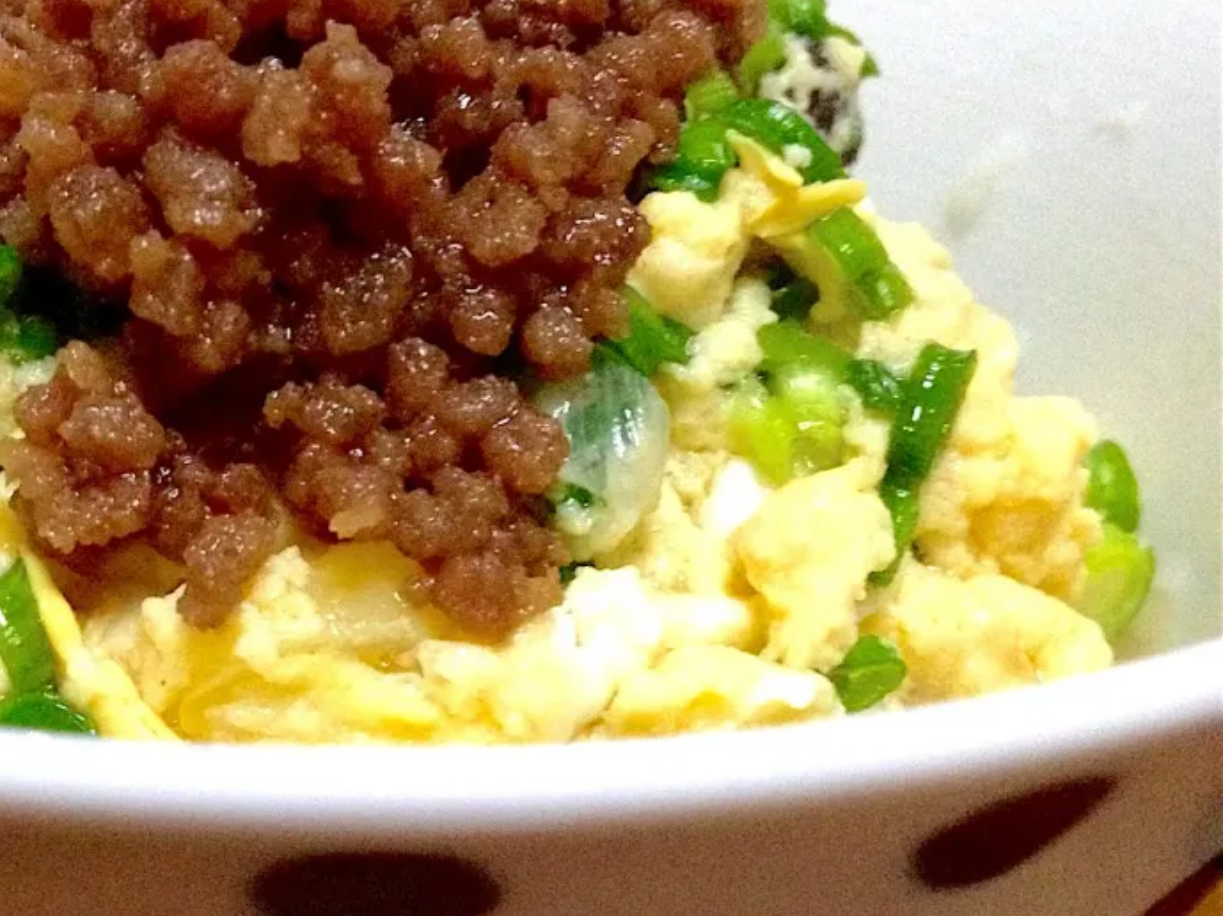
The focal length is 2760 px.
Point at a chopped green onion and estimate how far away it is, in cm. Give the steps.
Location: (920, 439)
Edges: (877, 586), (946, 347)
Apparent span = sqrt((946 - 877)**2 + (586 - 347)**2) = 249 px
Physical span ~ 1.8 cm
Distance = focal length * physical span / apparent span = 2760 * 1.8 / 249 = 20.0 cm
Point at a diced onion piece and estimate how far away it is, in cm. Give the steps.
Location: (606, 453)
Edges: (595, 558), (615, 355)
Apparent span = sqrt((615 - 595)**2 + (558 - 355)**2) = 204 px
Physical span ~ 1.4 cm
Distance = focal length * physical span / apparent span = 2760 * 1.4 / 204 = 18.9 cm
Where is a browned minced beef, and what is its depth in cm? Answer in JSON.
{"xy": [297, 189], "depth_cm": 18.3}
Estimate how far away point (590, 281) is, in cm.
18.9
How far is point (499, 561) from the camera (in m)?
0.183
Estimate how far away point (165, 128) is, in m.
0.180
